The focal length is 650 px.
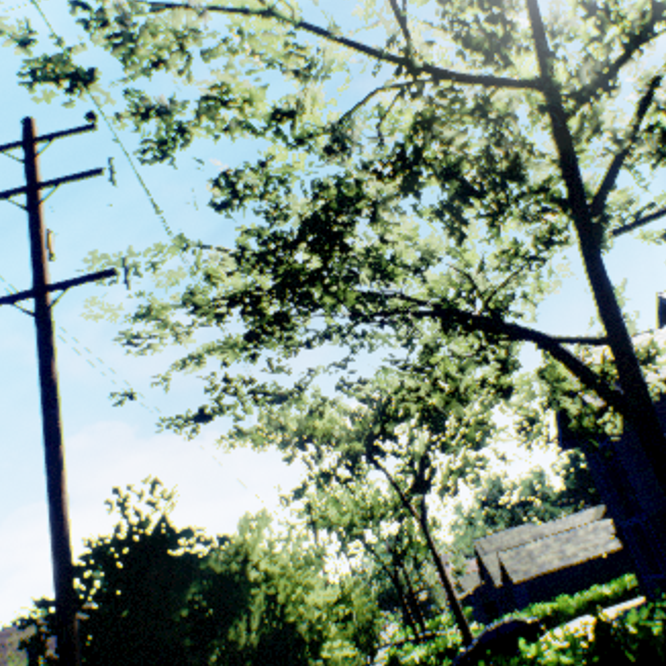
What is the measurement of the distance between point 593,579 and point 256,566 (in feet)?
125

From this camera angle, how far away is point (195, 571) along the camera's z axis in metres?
9.30

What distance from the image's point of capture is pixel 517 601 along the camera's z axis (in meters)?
50.7

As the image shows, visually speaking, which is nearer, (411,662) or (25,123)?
(25,123)

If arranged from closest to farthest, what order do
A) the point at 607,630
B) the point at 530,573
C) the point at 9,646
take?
the point at 607,630 < the point at 530,573 < the point at 9,646

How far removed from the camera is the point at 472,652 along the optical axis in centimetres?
3225

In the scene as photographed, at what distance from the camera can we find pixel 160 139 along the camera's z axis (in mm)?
8320

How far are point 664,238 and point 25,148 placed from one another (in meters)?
9.35

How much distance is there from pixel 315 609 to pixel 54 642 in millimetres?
54032

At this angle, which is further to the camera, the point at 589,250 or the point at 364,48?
the point at 589,250

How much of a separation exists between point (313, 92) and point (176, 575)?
287 inches

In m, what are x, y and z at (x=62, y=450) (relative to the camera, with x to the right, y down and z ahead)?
(-3.17, 1.36, 8.13)

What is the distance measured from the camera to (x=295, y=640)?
597 inches

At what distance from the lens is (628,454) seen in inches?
759

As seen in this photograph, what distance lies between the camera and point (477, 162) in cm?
1115

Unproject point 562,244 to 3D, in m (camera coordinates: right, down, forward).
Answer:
(4.85, -1.88, 13.21)

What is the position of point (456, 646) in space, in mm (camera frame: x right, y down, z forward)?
(8238, 20114, 42871)

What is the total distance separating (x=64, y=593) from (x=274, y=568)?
9784 mm

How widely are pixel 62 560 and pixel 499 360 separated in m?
9.38

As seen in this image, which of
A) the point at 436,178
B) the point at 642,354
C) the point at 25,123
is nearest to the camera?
the point at 25,123

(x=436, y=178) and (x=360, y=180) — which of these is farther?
(x=436, y=178)

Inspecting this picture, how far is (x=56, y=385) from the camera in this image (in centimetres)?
844

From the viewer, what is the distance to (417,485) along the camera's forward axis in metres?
41.6
